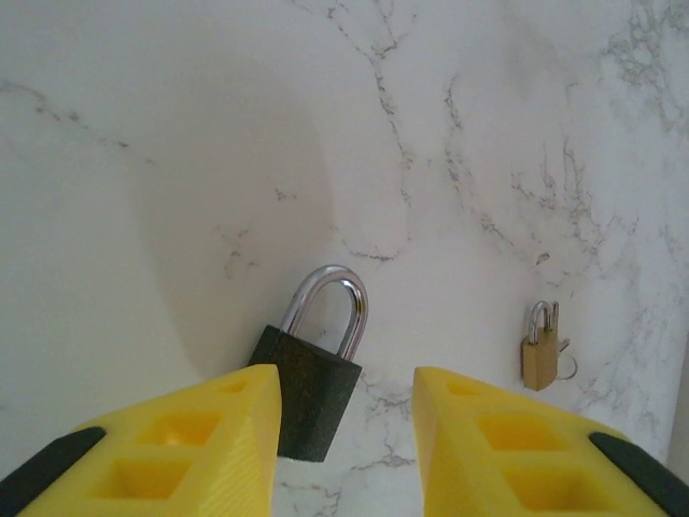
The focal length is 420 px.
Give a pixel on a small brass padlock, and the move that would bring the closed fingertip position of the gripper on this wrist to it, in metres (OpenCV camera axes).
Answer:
(540, 361), offset (0.097, 0.022, 0.112)

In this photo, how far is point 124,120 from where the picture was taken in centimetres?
8.3

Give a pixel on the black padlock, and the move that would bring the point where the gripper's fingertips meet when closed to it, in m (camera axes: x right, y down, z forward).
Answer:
(310, 392), offset (-0.009, 0.005, 0.011)

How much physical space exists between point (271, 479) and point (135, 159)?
73 millimetres

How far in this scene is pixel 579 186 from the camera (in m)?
0.235

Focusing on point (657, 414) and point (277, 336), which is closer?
point (277, 336)

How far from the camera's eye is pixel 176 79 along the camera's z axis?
3.50 inches

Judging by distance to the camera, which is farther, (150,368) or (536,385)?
(536,385)

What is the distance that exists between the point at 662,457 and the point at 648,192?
33.7 centimetres

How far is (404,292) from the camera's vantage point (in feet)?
0.475

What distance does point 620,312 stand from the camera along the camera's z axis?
1.016 feet

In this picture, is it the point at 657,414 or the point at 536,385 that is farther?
the point at 657,414

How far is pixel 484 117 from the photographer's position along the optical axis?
16.6 centimetres

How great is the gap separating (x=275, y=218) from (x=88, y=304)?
0.046 metres

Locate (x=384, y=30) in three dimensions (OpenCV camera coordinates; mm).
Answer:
(13, -68, 126)

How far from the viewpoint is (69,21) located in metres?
0.076

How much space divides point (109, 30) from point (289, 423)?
0.305 feet

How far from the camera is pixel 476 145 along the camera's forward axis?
0.164 m

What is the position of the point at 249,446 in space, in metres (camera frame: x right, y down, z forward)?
(-0.015, 0.031, 0.069)
